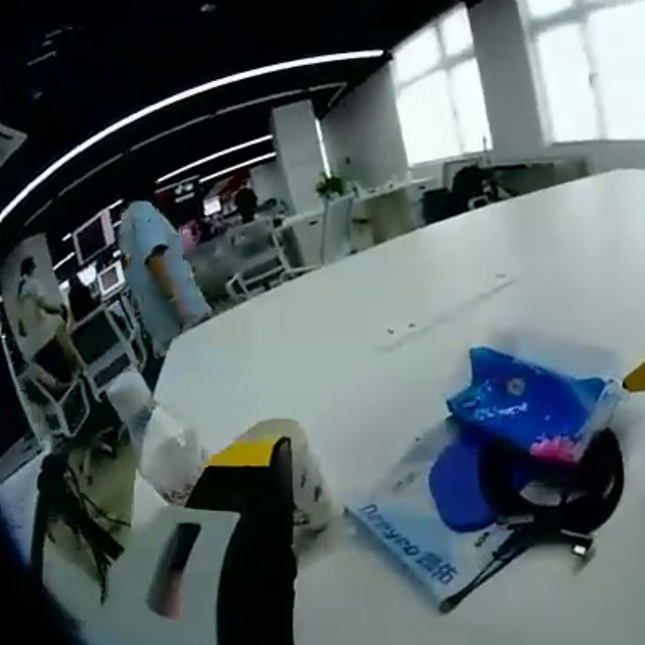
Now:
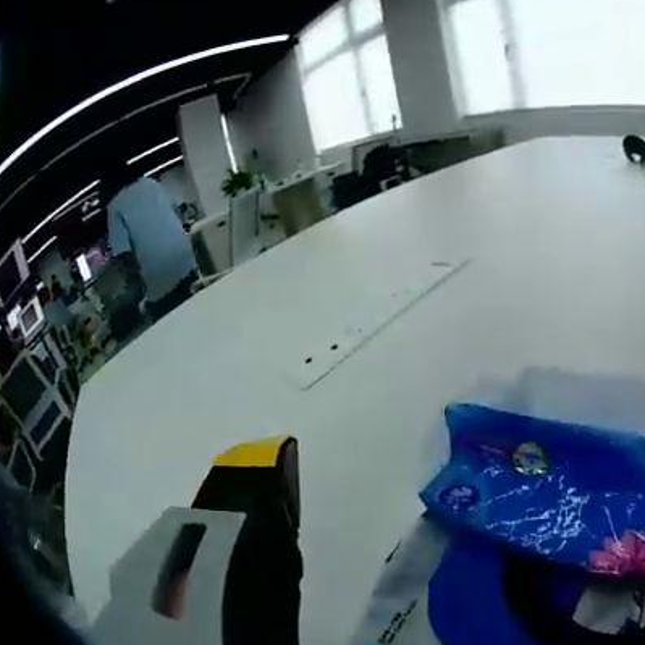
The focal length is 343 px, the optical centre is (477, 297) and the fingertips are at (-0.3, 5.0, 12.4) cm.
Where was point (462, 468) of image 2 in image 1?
[475, 390]
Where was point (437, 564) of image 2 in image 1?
[445, 446]
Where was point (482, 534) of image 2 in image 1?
[477, 426]
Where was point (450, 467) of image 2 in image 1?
[469, 390]
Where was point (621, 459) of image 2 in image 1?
[565, 391]
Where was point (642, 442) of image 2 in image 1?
[578, 381]
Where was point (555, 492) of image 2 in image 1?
[525, 407]
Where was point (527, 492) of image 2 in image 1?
[509, 406]
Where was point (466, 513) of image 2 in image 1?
[472, 414]
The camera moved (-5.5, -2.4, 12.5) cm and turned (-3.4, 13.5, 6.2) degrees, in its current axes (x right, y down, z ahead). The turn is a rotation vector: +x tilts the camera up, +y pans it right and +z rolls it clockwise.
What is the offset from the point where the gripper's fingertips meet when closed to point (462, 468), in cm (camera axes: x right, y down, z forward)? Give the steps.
Match in image 1: (475, 390)
Lens distortion: too large to triangulate
Depth by eye ≈ 17.0 cm
Right of the camera ≈ -0.8 cm
Down from the camera ≈ 9.3 cm
From the fingertips = (right, down, depth) - fingertips = (-0.8, 9.3, 17.0) - (-0.3, 5.0, 12.4) = (-0.5, 4.3, 4.6) cm
Between the fingers? no
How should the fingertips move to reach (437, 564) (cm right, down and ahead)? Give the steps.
Match in image 1: (445, 446)
Lens distortion: too large to triangulate
Depth by eye ≈ 13.9 cm
Right of the camera ≈ -2.1 cm
Down from the camera ≈ 14.1 cm
From the fingertips = (right, down, depth) - fingertips = (-2.1, 14.1, 13.9) - (-0.3, 5.0, 12.4) = (-1.8, 9.1, 1.5) cm
Between the fingers? no
